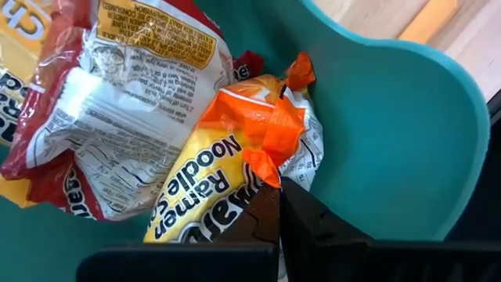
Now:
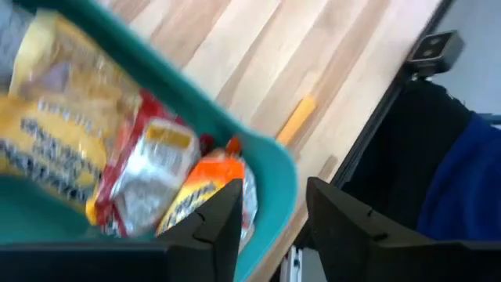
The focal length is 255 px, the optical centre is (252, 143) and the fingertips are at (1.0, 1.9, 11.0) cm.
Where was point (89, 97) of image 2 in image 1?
out of view
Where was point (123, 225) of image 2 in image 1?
[95, 206]
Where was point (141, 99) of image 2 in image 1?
out of view
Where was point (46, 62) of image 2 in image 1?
out of view
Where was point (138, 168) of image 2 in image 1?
[83, 102]
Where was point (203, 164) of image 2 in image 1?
[227, 98]
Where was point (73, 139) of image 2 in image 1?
out of view
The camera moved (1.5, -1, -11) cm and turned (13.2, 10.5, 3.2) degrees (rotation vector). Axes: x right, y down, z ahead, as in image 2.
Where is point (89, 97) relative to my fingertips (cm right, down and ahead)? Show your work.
Same point in image 1: out of view, so can't triangulate
Depth by eye ≈ 19.3 cm
Right of the camera ≈ -12.5 cm
Down from the camera ≈ -3.5 cm
From the fingertips = (right, down, depth) - fingertips = (-12.5, -3.5, 19.3) - (1.0, 1.9, 11.0) = (-13.5, -5.4, 8.3) cm
Between the fingers? no
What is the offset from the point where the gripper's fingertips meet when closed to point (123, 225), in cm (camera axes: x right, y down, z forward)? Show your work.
Same point in image 1: (95, 206)
Lens distortion: small
Without the rotation = (95, 206) rotated by (-13.2, -10.5, -3.2) degrees = (6, 303)
Shift in x = 6 - 123 = -117 px
Pixels from centre = 6 - 252 = -246 px
Depth = (focal length · move right - pixels from centre · move ahead) / shift = (255 · 1.5 - (-246) · (-11)) / (-117) = (382.5 - 2706) / (-117) = -2323.5 / (-117) = 19.9 cm
Right of the camera ≈ -10.2 cm
Down from the camera ≈ 6.5 cm
From the fingertips = (right, down, depth) - fingertips = (-10.2, 6.5, 19.9) - (1.0, 1.9, 11.0) = (-11.2, 4.6, 8.9) cm
Between the fingers? no
